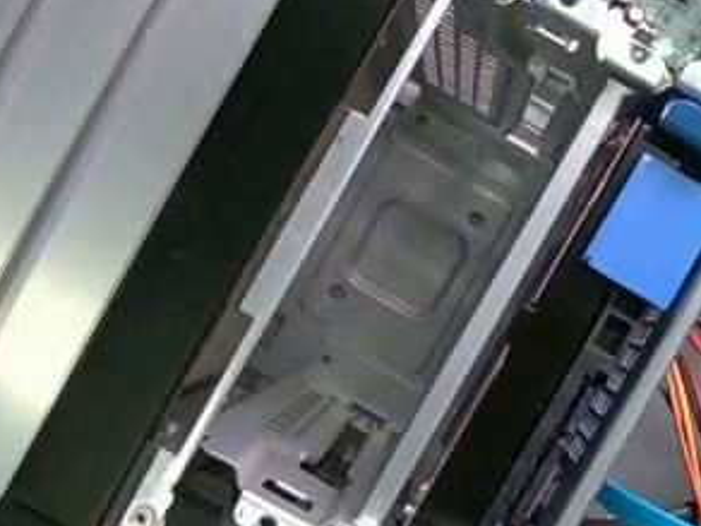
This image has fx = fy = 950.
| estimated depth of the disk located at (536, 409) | 20 cm |
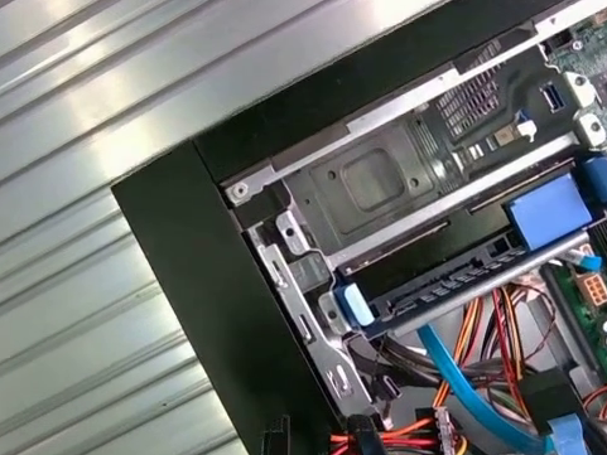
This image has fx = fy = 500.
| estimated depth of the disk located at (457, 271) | 20 cm |
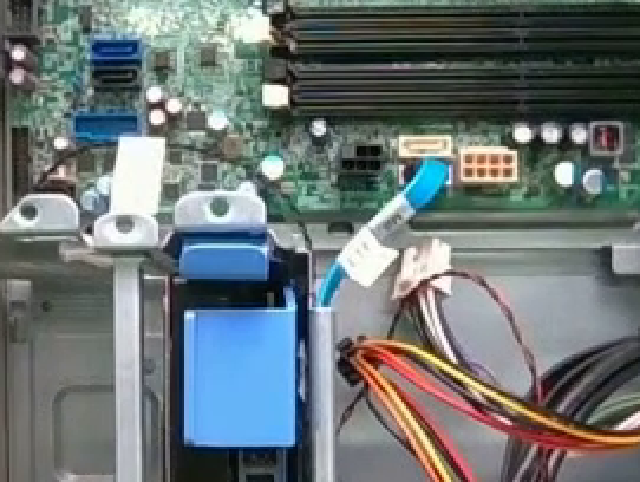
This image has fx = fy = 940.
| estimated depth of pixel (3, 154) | 32 cm |
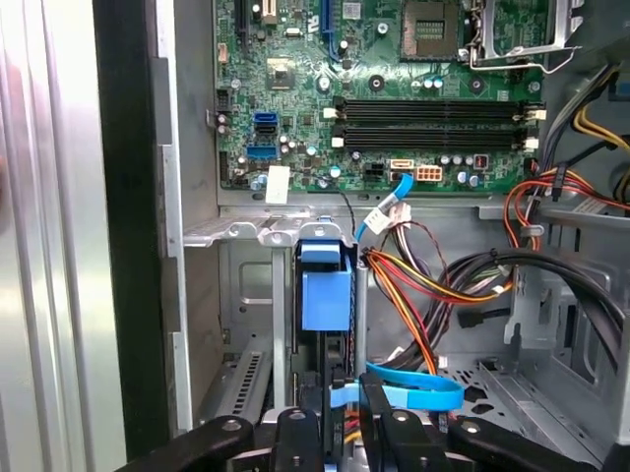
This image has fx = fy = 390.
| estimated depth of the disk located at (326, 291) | 17 cm |
